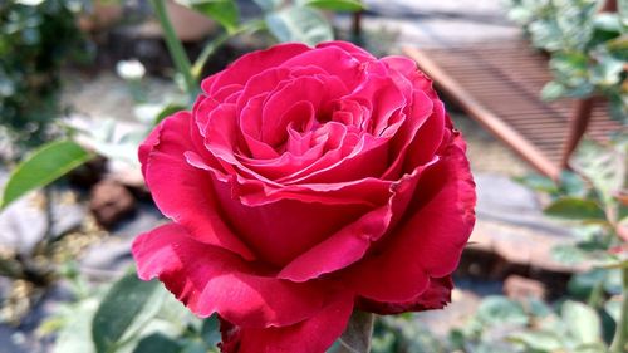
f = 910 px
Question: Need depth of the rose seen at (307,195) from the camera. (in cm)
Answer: Approximately 25.8 cm.

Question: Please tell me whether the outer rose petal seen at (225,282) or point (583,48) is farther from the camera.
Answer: Point (583,48) is the farther one.

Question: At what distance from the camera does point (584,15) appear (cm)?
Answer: Roughly 36.4 cm.

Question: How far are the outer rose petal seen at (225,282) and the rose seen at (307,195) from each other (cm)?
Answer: About 3.5 cm.

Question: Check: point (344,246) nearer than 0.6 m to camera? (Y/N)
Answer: Y

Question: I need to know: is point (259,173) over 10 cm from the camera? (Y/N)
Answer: Y

